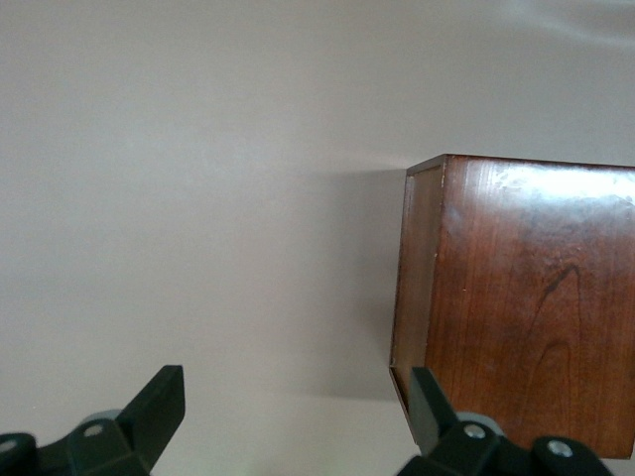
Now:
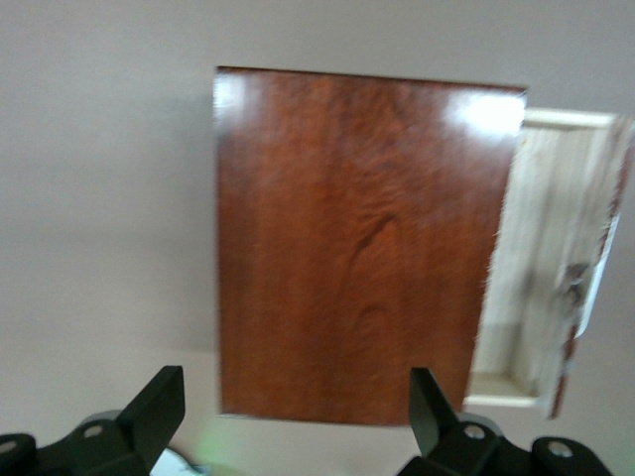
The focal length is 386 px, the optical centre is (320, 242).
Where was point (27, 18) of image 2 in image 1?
[225, 113]
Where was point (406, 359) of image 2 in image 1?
[583, 389]
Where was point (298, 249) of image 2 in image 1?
[497, 293]
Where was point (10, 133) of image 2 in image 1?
[194, 201]
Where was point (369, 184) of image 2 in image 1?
[556, 242]
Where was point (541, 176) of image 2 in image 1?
out of view
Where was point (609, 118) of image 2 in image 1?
out of view
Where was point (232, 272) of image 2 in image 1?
[442, 312]
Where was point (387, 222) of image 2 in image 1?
[569, 271]
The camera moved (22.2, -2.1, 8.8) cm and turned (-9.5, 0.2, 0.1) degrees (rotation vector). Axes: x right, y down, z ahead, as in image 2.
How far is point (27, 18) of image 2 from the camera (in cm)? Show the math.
In image 1: (225, 113)
Lens distortion: small
With the camera's turn undone = (225, 113) rotated by (9.5, -0.2, -0.1) degrees = (216, 37)
Parallax in x = 216 − 27 = 189 px
Pixels from centre = 216 − 320 = -104 px
Depth = (focal length × move right − pixels from centre × move ahead) ÷ parallax = (386 × 22.2 − (-104) × 8.8) ÷ 189 = (8569.2 − (-915.2)) ÷ 189 = 9484.4 ÷ 189 = 50.2 cm
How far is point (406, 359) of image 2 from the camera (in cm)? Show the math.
In image 1: (583, 389)
Lens distortion: small
With the camera's turn undone = (583, 389) rotated by (9.5, -0.2, -0.1) degrees = (569, 319)
Parallax in x = 569 − 406 = 163 px
Pixels from centre = 569 − 320 = 249 px
Depth = (focal length × move right − pixels from centre × move ahead) ÷ parallax = (386 × 22.2 − 249 × 8.8) ÷ 163 = (8569.2 − 2191.2) ÷ 163 = 6378 ÷ 163 = 39.1 cm
